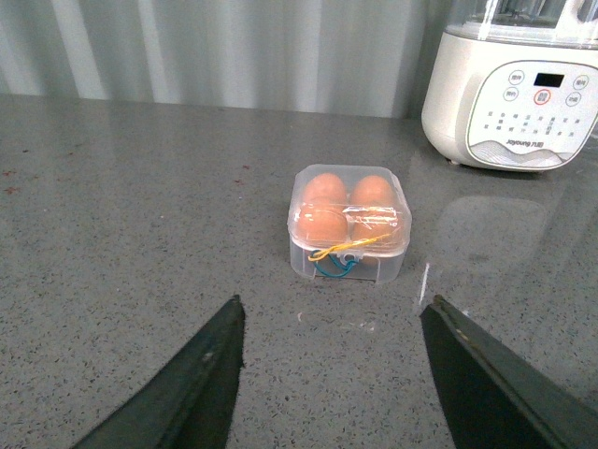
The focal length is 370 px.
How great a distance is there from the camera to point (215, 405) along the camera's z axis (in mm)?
76

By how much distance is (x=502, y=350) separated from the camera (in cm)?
7.7

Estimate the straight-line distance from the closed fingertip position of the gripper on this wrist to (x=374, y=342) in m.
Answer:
0.18

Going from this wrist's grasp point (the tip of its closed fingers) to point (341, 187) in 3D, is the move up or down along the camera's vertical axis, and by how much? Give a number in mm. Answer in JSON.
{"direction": "up", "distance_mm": 61}

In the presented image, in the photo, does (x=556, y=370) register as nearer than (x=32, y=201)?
Yes

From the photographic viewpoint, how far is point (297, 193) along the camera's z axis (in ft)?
1.06

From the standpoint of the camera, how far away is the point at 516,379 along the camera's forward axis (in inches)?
2.68

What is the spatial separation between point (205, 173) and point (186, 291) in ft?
0.74

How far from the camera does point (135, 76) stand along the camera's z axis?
72.7 cm

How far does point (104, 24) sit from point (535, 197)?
30.27 inches

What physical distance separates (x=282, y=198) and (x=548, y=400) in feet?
1.25

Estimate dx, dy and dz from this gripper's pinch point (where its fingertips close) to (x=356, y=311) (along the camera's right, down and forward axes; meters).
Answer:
(0.036, 0.040, 0.186)

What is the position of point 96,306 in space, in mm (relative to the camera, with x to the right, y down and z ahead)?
(-152, 57, 278)

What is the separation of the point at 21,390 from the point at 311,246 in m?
0.21

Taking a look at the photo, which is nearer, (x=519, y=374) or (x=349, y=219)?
(x=519, y=374)

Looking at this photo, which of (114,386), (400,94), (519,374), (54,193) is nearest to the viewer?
(519,374)

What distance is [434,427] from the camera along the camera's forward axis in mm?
213

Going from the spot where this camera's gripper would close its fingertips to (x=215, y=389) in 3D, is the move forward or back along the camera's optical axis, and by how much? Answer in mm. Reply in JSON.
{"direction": "back", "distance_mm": 27}

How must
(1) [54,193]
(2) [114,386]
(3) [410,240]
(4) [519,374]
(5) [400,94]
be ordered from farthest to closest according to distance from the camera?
(5) [400,94]
(1) [54,193]
(3) [410,240]
(2) [114,386]
(4) [519,374]

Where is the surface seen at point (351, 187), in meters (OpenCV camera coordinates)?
(0.049, -0.040, 0.347)

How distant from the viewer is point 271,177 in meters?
0.48

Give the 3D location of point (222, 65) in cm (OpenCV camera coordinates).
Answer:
(-14.5, -31.5, 71.0)

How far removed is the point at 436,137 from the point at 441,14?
265 millimetres

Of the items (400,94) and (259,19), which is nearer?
(259,19)

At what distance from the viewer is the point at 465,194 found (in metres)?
0.47

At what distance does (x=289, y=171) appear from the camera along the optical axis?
49.9 cm

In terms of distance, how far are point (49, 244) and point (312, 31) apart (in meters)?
0.56
